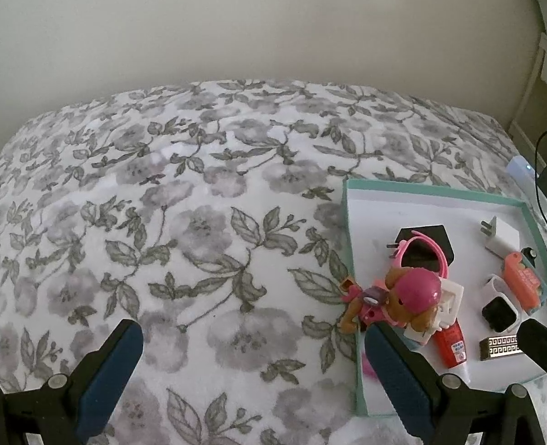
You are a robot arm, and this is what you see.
Taking depth into account, what's the distance between the point at x=385, y=101 and the plain wall at x=207, y=8 in centimeters? -> It's about 39.5 cm.
Range to the plain wall at x=207, y=8 in centimeters? -> The camera is 43.5 cm from the plain wall at x=207, y=8.
Is the floral blanket at x=171, y=250 further back in the scene than the point at x=249, y=127? -> no
I'd like the distance from the camera to the point at x=486, y=172. I need it in centimeters. -> Its depth is about 35.8 cm.
What is the distance between the point at x=486, y=172 and the floral blanket at x=171, y=250, measured point to point in centimeters? -> Estimated: 47.9 cm.
Estimate depth: the point at x=273, y=251. I need it in centimeters. -> 27.5 cm.
